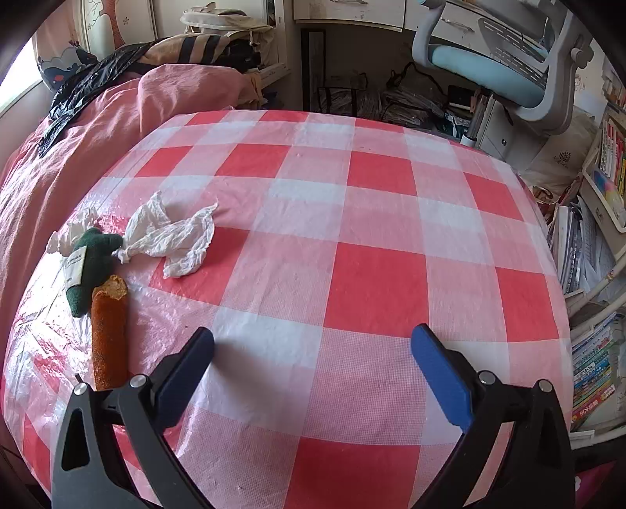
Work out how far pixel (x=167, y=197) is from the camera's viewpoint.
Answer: 17 cm
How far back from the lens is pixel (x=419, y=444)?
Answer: 8 cm
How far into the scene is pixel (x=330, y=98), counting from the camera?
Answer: 98 cm
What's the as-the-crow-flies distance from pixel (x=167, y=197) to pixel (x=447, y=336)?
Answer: 22 cm
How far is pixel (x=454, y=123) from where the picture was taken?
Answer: 89 cm
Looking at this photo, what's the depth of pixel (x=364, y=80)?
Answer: 101 cm
